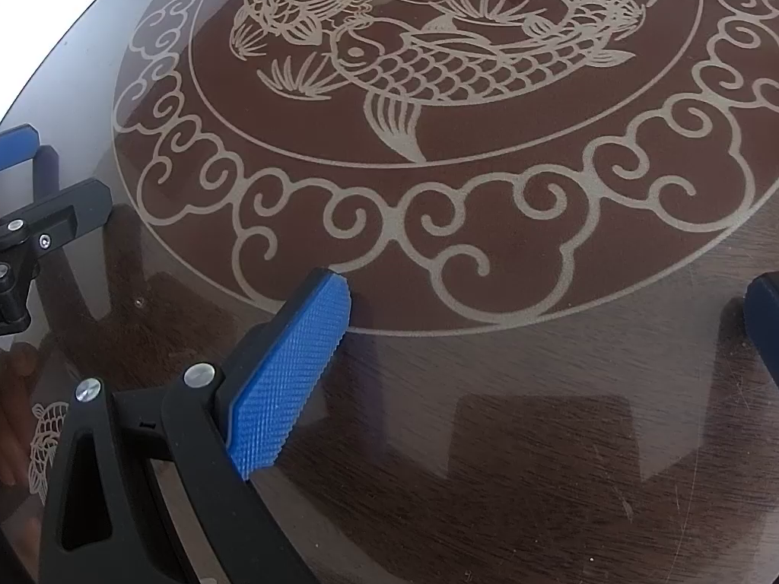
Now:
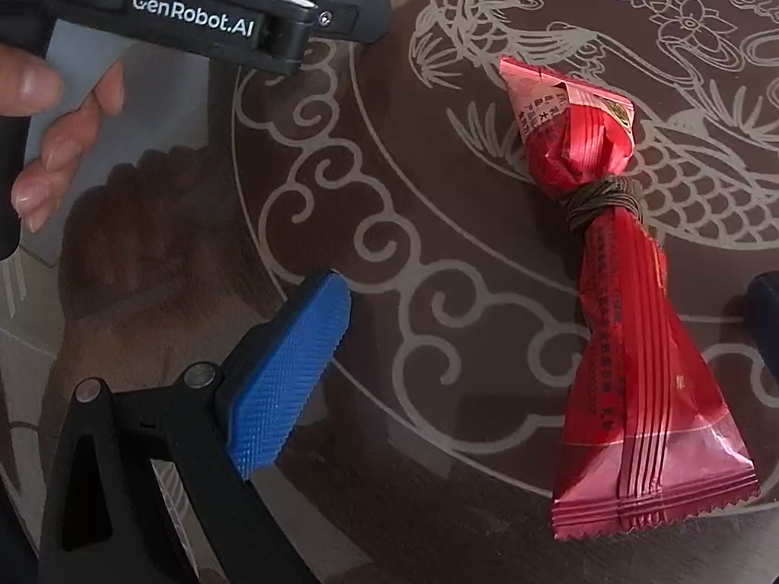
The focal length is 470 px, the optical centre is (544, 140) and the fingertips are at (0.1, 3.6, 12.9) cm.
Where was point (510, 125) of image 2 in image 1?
[301, 66]
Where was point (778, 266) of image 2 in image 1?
[527, 108]
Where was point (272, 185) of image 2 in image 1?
[143, 164]
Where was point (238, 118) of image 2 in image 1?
[115, 129]
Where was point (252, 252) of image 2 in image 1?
[134, 216]
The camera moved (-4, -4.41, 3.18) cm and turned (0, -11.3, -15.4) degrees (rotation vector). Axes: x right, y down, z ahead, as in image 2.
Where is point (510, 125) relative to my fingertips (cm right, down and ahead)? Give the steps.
Same point in image 1: (301, 66)
Lens distortion: too large to triangulate
Estimated depth ≈ 14.8 cm
Right of the camera = (x - centre x) × depth / focal length = (510 - 544) × 14.8 / 470 = -1.1 cm
Down from the camera = (y - centre y) × depth / focal length = (125 - 140) × 14.8 / 470 = -0.5 cm
Offset = (right, down, depth) - fingertips = (-1.1, -0.5, 14.8) - (0.1, 3.6, 12.9) = (-1.2, -4.1, 1.9) cm
Would the fingertips close on that exact spot? no
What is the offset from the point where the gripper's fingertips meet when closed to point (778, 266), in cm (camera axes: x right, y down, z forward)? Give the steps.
Same point in image 1: (527, 108)
Lens distortion: too large to triangulate
Estimated depth ≈ 11.9 cm
Right of the camera ≈ 6.7 cm
Down from the camera ≈ 3.6 cm
Offset = (right, down, depth) - fingertips = (6.7, 3.6, 11.9) - (0.1, 3.6, 12.9) = (6.6, 0.0, -1.0) cm
Would the fingertips close on that exact spot? no
